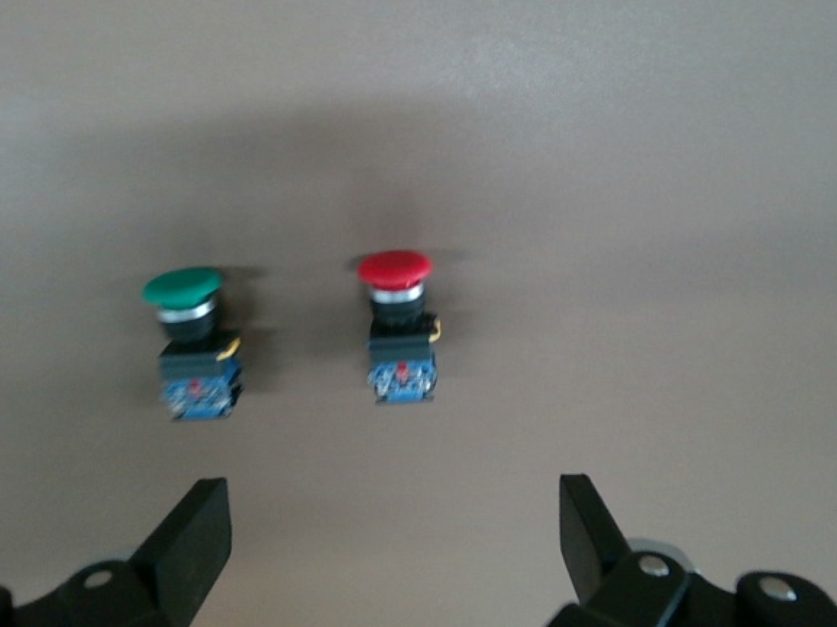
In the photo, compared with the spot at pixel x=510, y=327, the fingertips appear lower.
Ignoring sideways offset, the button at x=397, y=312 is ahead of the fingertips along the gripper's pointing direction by 137 millimetres.
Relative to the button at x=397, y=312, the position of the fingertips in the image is lower.
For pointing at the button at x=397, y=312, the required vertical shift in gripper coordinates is up.
